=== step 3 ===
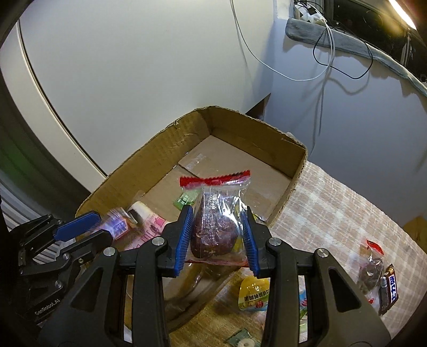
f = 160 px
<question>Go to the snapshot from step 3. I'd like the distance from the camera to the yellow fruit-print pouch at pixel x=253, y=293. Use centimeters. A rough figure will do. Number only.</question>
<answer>12</answer>
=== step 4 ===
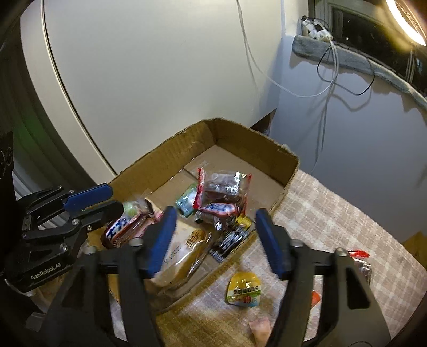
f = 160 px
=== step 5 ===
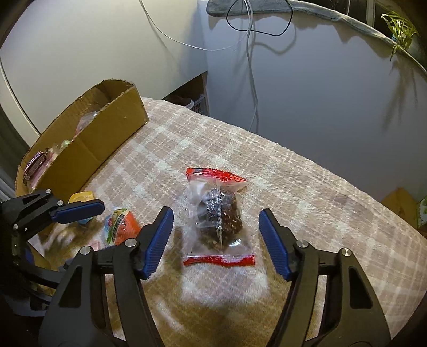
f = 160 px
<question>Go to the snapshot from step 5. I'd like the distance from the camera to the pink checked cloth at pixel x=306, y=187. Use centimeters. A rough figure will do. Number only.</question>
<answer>15</answer>
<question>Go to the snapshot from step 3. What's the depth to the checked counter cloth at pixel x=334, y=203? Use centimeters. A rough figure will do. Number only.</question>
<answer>18</answer>
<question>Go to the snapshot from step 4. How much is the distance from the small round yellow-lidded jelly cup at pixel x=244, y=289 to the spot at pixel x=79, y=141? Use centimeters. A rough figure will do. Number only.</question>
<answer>30</answer>
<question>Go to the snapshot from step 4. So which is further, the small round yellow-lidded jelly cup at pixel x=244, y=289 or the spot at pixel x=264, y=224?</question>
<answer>small round yellow-lidded jelly cup at pixel x=244, y=289</answer>
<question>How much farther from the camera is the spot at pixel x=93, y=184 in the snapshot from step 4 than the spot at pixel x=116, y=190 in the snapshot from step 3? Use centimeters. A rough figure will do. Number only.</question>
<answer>6</answer>
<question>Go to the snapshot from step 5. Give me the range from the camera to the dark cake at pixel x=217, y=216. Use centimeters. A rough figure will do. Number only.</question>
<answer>12</answer>
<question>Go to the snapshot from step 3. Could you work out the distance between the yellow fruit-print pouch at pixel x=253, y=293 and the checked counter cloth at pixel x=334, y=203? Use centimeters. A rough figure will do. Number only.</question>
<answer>16</answer>
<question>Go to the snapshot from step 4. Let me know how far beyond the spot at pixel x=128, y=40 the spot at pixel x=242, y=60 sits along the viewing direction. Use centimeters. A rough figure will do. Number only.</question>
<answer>19</answer>
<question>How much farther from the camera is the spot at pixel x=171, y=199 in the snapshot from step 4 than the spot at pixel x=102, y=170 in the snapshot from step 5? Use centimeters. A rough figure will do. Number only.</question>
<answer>6</answer>
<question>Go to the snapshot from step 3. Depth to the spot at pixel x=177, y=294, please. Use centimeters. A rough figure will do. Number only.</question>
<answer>11</answer>
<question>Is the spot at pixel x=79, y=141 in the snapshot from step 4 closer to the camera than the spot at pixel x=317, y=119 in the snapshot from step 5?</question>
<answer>Yep</answer>
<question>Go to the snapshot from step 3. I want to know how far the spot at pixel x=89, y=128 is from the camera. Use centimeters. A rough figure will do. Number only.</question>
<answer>19</answer>
